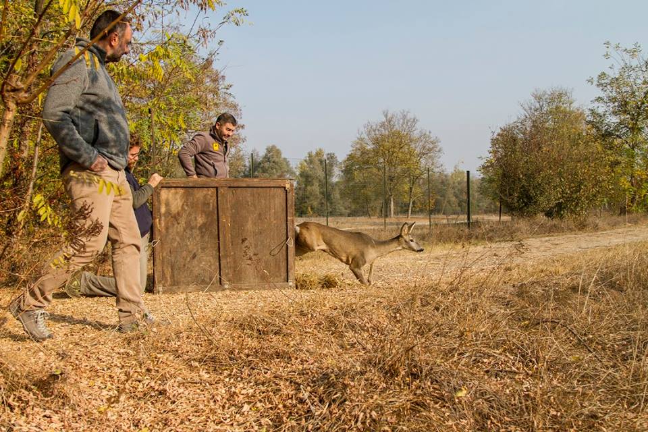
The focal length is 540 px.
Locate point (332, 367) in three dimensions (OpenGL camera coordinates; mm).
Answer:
(53, -955, -3402)

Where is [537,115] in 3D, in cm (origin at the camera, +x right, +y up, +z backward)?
(1061, 498, -2681)

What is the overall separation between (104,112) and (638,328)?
4622 millimetres

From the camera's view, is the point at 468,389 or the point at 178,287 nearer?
the point at 468,389

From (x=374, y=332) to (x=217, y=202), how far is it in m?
3.35

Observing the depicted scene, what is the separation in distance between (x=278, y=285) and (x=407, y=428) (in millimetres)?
4290

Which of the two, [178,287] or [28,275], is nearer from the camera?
[28,275]

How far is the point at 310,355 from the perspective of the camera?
12.0 feet

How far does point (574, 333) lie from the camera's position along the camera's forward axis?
408cm

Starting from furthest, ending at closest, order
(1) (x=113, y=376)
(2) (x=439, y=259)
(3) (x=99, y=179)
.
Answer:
1. (2) (x=439, y=259)
2. (1) (x=113, y=376)
3. (3) (x=99, y=179)

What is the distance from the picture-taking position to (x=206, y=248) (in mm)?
6766

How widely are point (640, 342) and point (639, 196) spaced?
208 inches

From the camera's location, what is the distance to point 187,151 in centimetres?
705

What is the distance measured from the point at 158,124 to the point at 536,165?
16.2m

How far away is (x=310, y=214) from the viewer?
24625 mm

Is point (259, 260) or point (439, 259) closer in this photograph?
point (259, 260)

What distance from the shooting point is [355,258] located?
870 cm

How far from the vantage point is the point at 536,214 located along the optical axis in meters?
20.4

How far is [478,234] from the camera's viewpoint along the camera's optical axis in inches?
632

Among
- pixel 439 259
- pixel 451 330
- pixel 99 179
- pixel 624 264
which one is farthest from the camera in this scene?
pixel 439 259

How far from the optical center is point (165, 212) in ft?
21.9

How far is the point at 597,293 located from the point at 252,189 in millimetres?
4136

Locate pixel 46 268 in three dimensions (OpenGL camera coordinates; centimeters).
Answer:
(-193, -36, -375)
